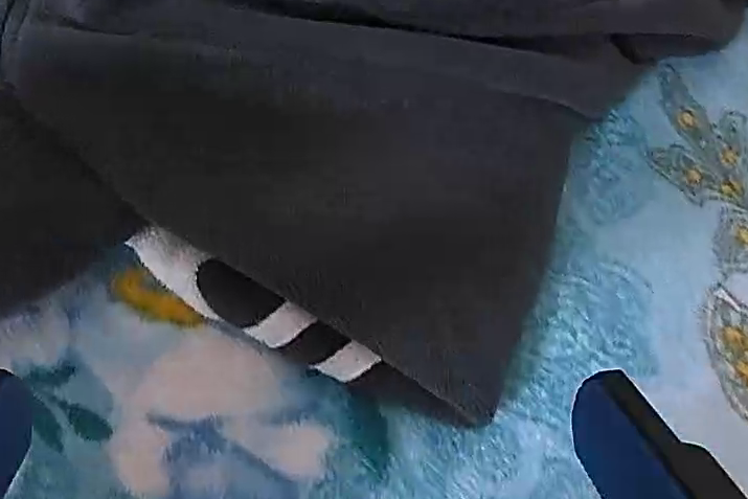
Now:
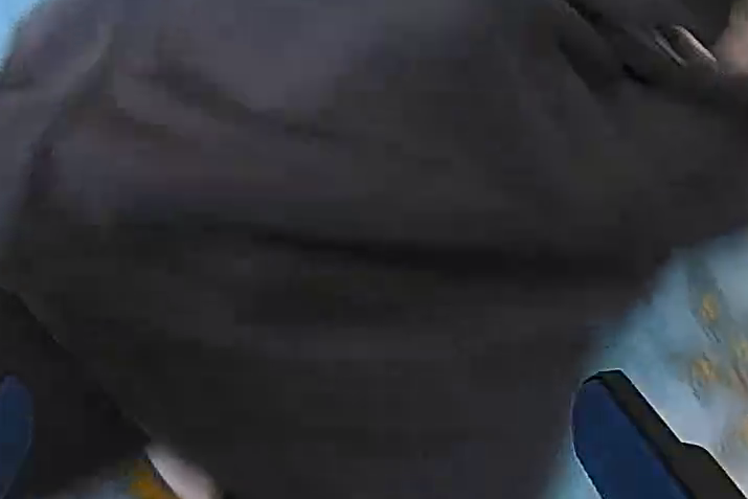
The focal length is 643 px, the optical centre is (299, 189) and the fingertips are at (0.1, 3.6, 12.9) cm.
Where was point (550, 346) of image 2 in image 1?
[533, 137]
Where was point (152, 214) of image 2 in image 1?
[132, 5]
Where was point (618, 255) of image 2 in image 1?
[587, 58]
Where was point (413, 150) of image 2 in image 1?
out of view
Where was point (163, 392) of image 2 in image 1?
[152, 166]
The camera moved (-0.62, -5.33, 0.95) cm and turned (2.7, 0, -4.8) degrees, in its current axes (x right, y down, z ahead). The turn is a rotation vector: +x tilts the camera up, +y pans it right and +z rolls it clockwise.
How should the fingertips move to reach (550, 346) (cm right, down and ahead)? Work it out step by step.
In image 1: (533, 137)
Lens distortion: too large to triangulate
Estimated depth ~ 18.1 cm
Right of the camera ~ 7.7 cm
Down from the camera ~ 4.8 cm
From the fingertips = (right, down, depth) - fingertips = (7.7, 4.8, 18.1) - (0.1, 3.6, 12.9) = (7.6, 1.2, 5.2) cm
If I closed now, would that point be between the fingertips? no
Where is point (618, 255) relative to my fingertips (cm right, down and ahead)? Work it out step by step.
In image 1: (587, 58)
Lens distortion: too large to triangulate
Estimated depth ~ 18.8 cm
Right of the camera ~ 10.3 cm
Down from the camera ~ 2.1 cm
From the fingertips = (right, down, depth) - fingertips = (10.3, 2.1, 18.8) - (0.1, 3.6, 12.9) = (10.2, -1.5, 5.9) cm
If I closed now, would that point be between the fingertips? no
